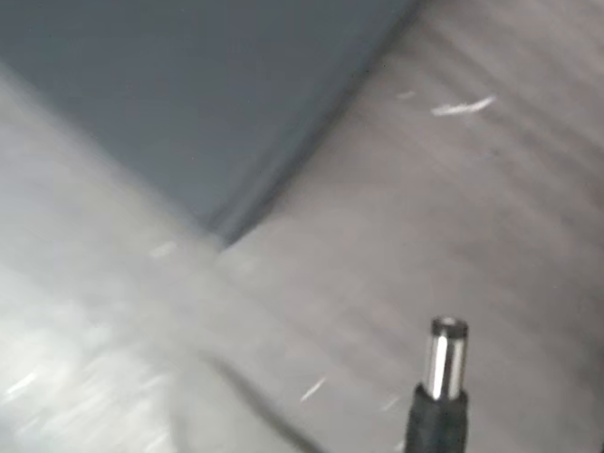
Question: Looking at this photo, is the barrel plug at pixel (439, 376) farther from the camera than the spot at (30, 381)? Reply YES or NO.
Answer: NO

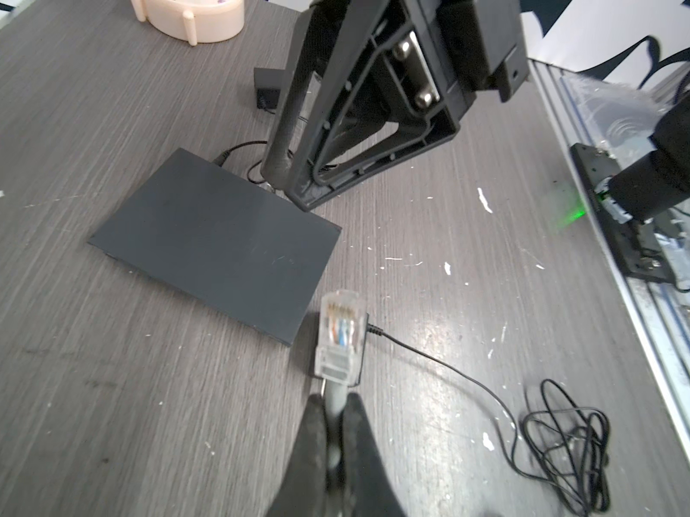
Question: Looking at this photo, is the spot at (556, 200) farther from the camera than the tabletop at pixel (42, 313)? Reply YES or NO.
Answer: YES

